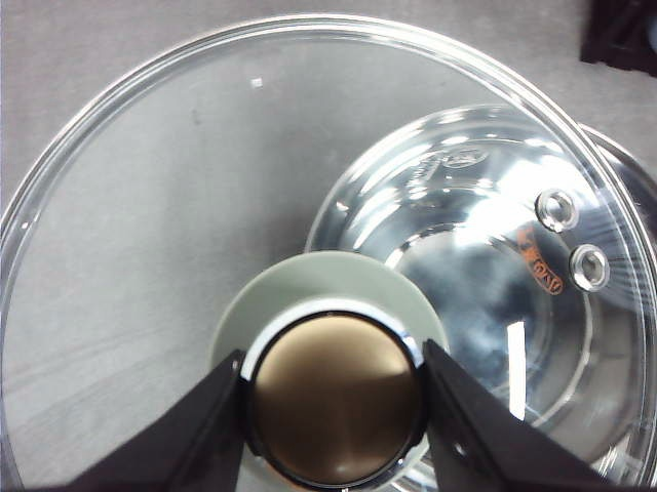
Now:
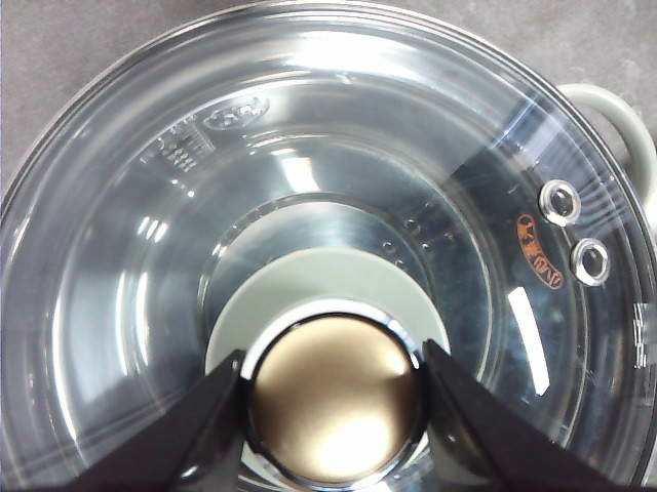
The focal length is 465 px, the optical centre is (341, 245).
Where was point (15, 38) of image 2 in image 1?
[294, 86]
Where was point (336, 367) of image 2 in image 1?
moved
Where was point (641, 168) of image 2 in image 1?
out of view
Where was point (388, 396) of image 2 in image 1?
moved
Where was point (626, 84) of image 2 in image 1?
out of view
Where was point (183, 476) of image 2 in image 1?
on the gripper
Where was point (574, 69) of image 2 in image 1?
out of view
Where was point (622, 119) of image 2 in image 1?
out of view
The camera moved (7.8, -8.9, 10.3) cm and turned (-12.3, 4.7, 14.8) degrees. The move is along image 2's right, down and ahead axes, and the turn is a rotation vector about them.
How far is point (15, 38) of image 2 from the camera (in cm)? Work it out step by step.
Match in image 1: (294, 86)
Lens distortion: small
Corrected for the turn = (294, 86) rotated by (12.3, -4.7, -14.8) degrees = (191, -13)
Disparity in x = 191 - 15 = 176 px
Pixels from centre = 191 - 341 = -150 px
Depth = (focal length * move right - pixels from centre * move ahead) / disparity = (465 * 7.8 - (-150) * 10.3) / 176 = (3627 - (-1545)) / 176 = 5172 / 176 = 29.4 cm
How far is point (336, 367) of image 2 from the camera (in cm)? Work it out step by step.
Match in image 1: it moved, so can't triangulate
Depth by eye: about 10.8 cm
